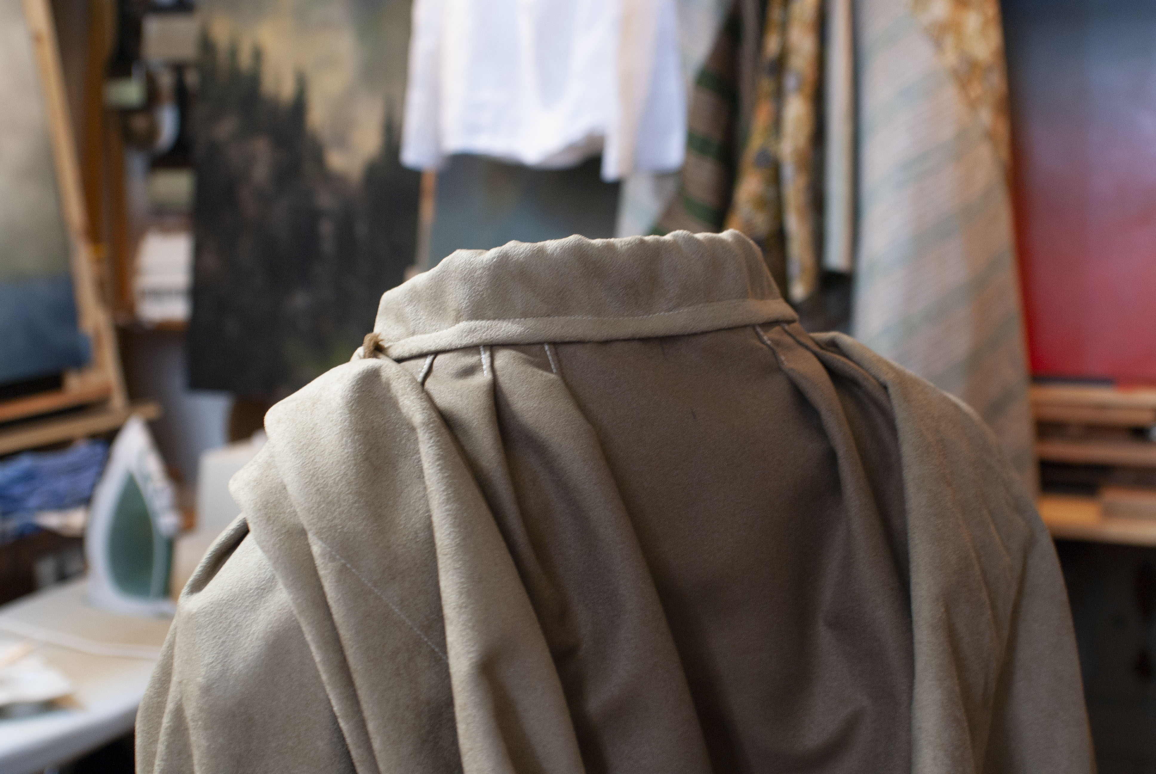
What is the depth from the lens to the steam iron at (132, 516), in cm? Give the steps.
Edge pixels: (141, 418), (126, 613)
Real size parallel to the image plane ≈ 28.2 cm
Size in pixels = sqrt((141 - 126)^2 + (613 - 418)^2) = 196 px
Focal length ≈ 1670 px
Depth = focal length * real size / size in pixels = 1670 * 28.2 / 196 = 240.3 cm
